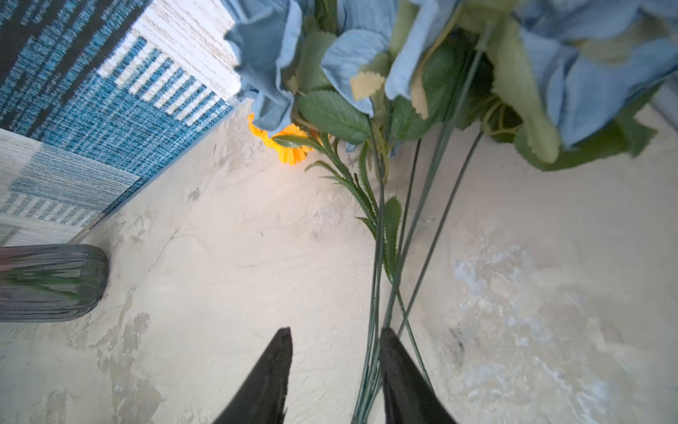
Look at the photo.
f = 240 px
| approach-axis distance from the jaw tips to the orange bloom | 16 centimeters |
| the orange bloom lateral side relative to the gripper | left |
